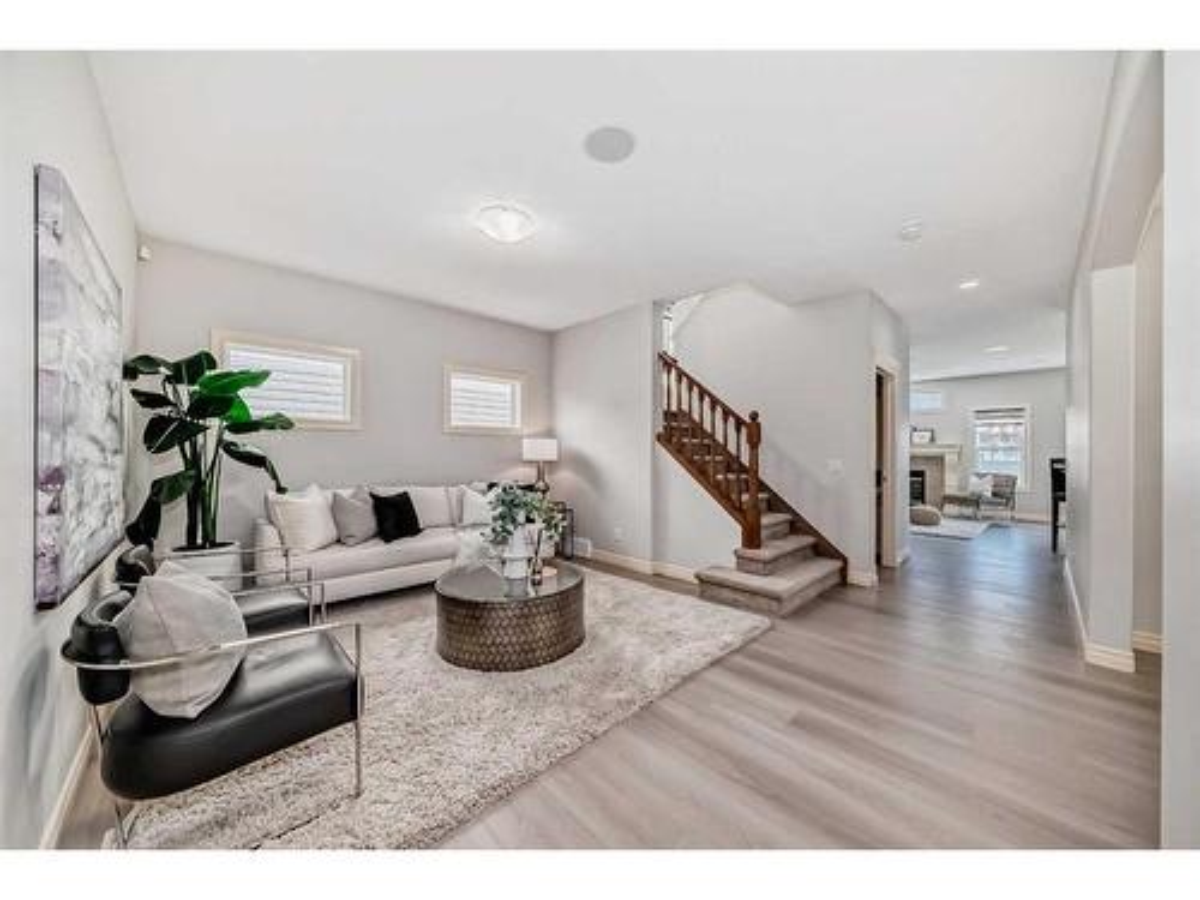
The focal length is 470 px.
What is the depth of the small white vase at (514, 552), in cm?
282.0
